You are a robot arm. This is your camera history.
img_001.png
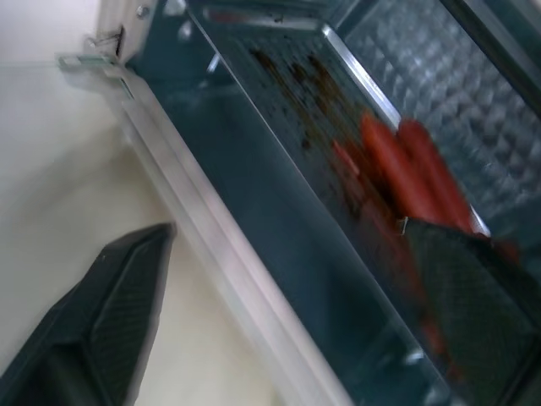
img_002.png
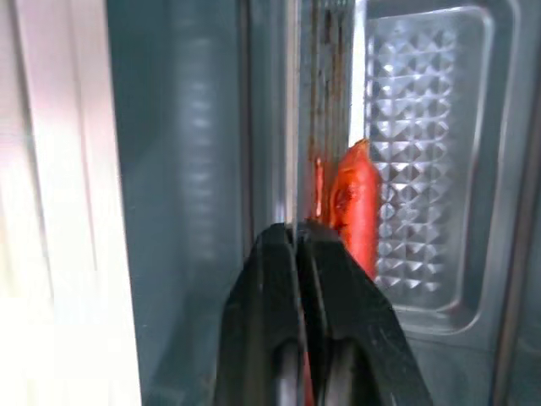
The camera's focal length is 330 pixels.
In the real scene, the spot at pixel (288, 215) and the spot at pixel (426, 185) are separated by 24.3 centimeters, point to point.
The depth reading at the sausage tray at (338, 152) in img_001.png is 19.2 centimeters.
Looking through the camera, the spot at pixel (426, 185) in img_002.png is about 29.0 centimeters away.
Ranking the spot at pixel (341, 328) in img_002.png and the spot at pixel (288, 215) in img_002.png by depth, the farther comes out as the spot at pixel (288, 215) in img_002.png.
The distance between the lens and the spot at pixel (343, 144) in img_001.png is 20.2 centimeters.
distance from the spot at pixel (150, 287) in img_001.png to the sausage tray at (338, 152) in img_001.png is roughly 14.0 centimeters
